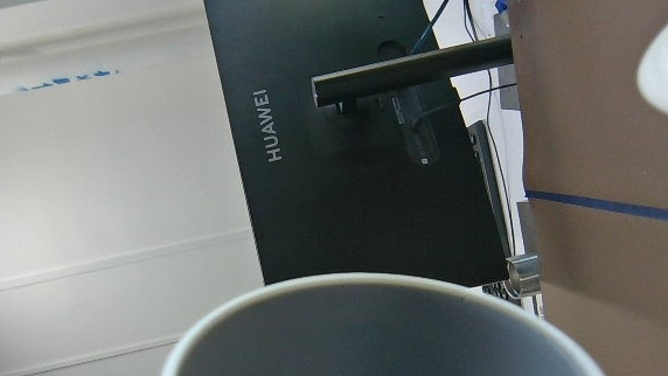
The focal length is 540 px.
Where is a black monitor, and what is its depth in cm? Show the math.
Position in the image: (350, 194)
Edges: (237, 154), (458, 106)
Span in the image = √((458 - 237)² + (154 - 106)²) = 226 px
True span ≈ 31.1 cm
Distance = focal length · true span / span in the image = 540 · 31.1 / 226 = 74.3 cm
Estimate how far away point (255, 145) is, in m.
0.71
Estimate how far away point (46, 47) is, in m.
2.09
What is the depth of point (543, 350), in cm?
12.4
